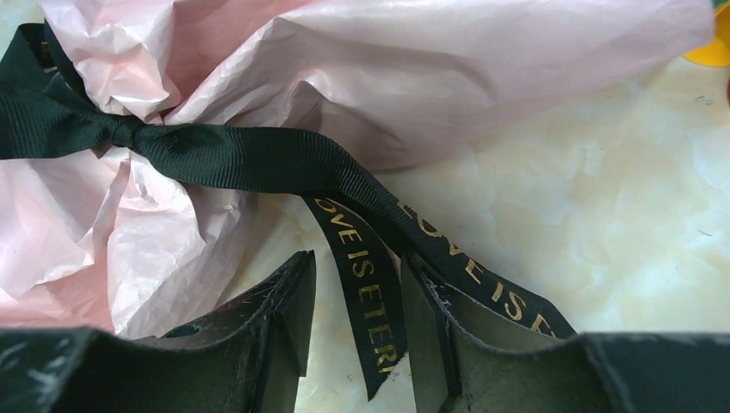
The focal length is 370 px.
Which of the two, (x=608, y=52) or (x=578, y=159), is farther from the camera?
(x=578, y=159)

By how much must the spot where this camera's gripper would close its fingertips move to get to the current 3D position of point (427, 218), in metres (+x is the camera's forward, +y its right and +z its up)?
(0.015, 0.031, 0.016)

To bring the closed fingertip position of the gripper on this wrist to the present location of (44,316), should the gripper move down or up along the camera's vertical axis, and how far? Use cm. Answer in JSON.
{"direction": "down", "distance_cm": 1.9}

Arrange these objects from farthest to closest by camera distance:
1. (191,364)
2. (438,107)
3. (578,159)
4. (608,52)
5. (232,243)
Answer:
(578,159) → (232,243) → (438,107) → (608,52) → (191,364)

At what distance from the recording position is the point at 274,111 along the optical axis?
0.126 metres

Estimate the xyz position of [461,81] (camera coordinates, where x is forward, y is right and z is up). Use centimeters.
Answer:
(9.3, 2.4, 3.2)

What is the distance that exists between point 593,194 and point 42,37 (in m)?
0.305

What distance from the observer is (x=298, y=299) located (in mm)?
111

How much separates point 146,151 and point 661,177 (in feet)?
0.626

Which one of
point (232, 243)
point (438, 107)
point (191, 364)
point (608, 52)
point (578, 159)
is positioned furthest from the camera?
point (578, 159)

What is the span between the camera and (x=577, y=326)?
0.147m

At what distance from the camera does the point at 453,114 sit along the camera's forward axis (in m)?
0.104

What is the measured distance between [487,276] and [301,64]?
3.80 inches

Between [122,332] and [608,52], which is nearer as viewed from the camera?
[608,52]

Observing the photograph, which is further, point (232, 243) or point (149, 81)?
point (232, 243)

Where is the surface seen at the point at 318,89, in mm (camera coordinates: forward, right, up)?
(117, -15, 38)

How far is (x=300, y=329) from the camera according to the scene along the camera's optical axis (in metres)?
0.114

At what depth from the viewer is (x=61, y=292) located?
0.127 metres

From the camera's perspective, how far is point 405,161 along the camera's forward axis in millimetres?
150

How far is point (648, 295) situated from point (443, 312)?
0.111m

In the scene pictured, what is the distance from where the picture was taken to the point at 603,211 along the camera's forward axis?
15.3 centimetres

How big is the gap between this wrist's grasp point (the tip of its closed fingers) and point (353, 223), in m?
0.015

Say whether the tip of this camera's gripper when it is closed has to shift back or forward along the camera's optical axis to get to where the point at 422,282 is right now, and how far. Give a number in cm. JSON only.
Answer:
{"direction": "back", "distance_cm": 4.1}

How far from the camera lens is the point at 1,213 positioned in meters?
0.126

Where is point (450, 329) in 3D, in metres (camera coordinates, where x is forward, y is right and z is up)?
(0.076, 0.017, -0.025)

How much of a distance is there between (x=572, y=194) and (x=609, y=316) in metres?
0.050

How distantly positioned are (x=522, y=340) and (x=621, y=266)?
0.111 meters
